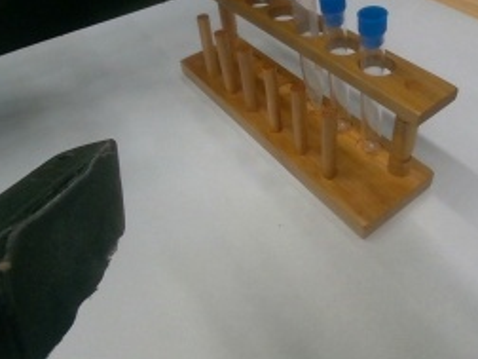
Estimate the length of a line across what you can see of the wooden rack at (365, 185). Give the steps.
Real span ~ 21.2 cm
Opposite edges: (199, 53), (432, 173)
Apparent span = sqrt((432 - 199)**2 + (173 - 53)**2) = 262 px
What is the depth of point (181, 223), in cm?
27.7
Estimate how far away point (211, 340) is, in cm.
22.1
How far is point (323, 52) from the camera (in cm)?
26.4
